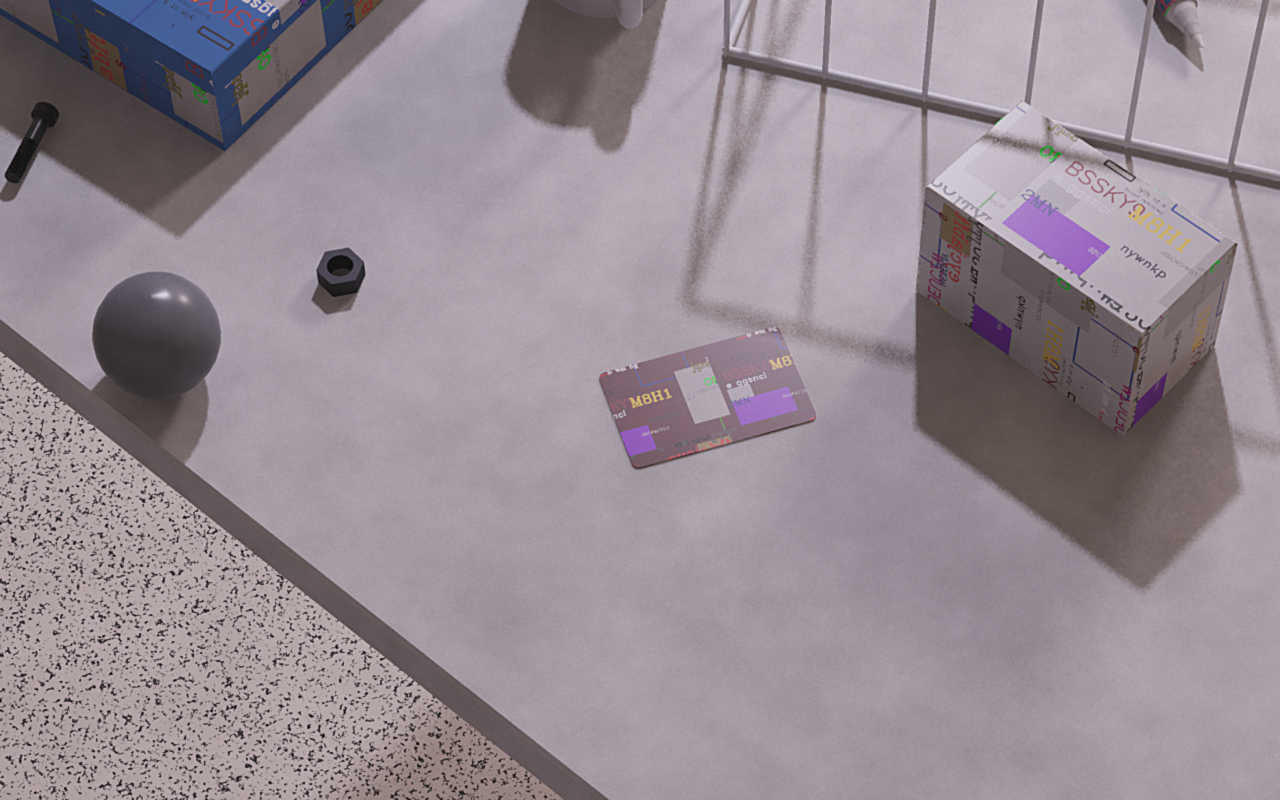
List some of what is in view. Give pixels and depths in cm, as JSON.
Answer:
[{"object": "bolt", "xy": [31, 140], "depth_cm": 155.1}, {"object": "card", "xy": [706, 397], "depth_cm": 147.2}]

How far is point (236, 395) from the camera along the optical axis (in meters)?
1.477

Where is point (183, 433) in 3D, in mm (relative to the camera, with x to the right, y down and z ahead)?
(-203, 15, 1465)

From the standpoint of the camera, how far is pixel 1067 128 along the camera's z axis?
5.095 ft

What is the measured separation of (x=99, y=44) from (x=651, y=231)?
27.9 cm

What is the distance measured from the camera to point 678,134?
156.0 centimetres

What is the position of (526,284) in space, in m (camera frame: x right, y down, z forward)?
(-0.052, -0.053, 1.510)

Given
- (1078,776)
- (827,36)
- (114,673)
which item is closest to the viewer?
(1078,776)

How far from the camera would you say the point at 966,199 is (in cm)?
143.8

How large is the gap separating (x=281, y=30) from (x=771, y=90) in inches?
9.22

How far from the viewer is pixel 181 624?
2.486m

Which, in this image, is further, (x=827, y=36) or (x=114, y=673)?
(x=114, y=673)

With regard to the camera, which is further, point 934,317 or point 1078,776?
point 934,317

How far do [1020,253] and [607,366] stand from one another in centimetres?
19.5

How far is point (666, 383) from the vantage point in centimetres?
147.7

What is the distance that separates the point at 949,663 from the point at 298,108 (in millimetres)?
426

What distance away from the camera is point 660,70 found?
158.3 centimetres

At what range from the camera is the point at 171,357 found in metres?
1.437
